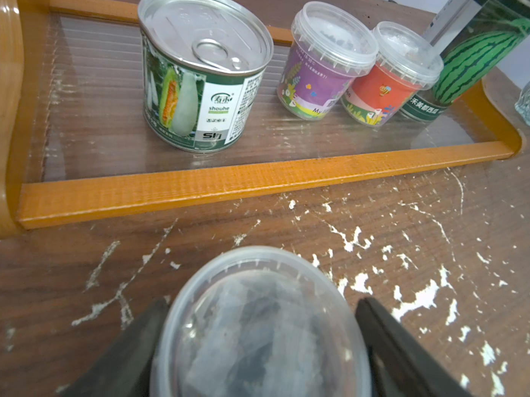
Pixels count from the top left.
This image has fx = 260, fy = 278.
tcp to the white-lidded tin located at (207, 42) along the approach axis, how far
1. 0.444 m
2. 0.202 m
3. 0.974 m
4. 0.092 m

4

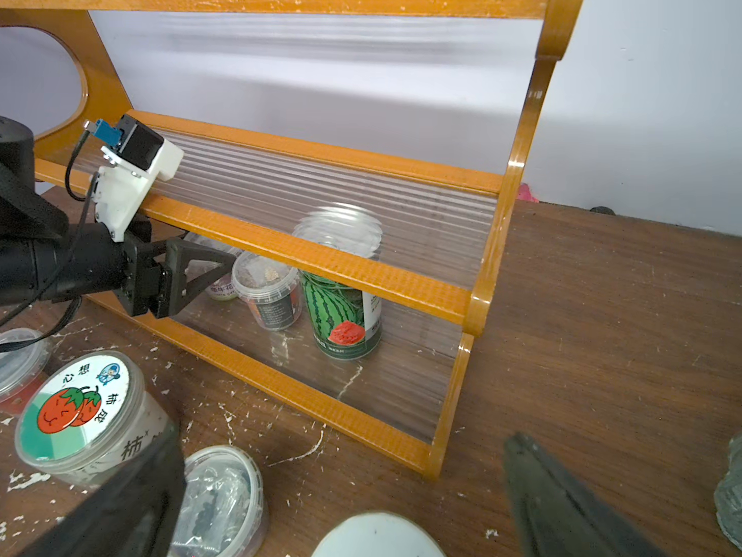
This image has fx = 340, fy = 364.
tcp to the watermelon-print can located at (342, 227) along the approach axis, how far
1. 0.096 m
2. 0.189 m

2

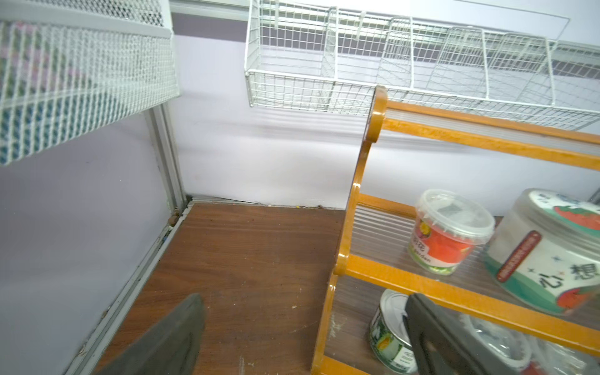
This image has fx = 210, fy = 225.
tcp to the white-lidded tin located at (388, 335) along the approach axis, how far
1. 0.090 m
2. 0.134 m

1

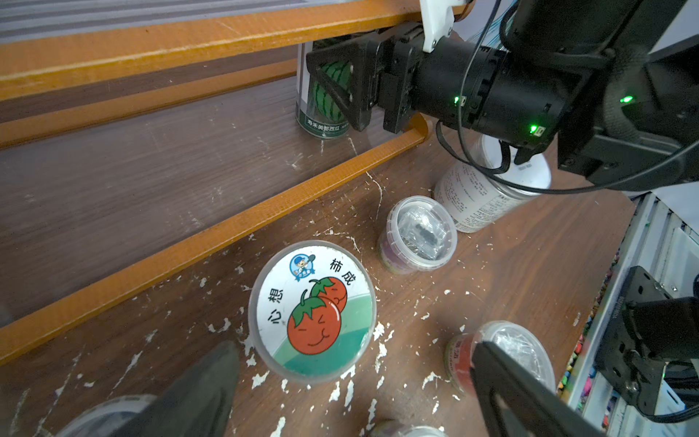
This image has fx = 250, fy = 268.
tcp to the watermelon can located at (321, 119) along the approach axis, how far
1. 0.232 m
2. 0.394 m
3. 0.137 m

1

